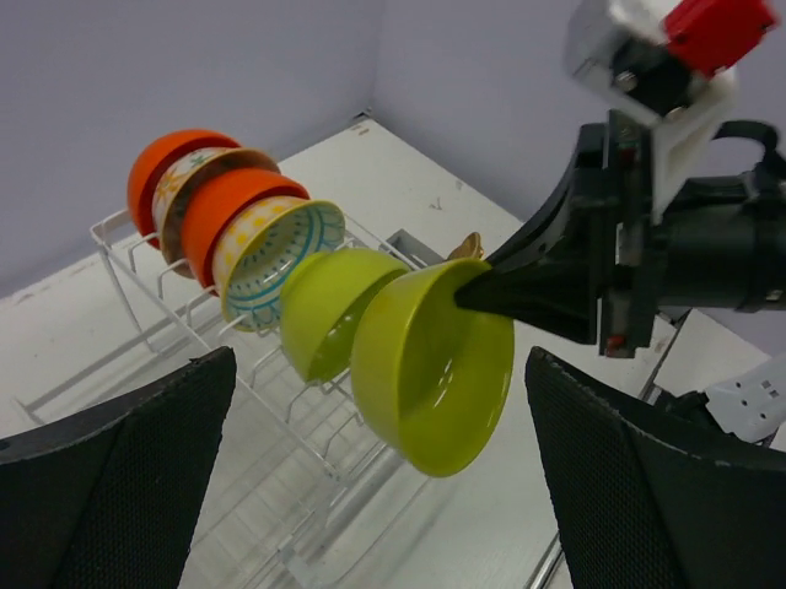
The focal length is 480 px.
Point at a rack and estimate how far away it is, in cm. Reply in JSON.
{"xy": [301, 469], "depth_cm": 54.8}
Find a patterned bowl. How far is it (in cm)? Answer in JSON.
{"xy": [274, 250], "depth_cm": 40.4}
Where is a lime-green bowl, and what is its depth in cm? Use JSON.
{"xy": [432, 361], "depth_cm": 29.6}
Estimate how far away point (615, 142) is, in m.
0.192
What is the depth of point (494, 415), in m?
0.275
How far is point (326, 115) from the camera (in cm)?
92.0
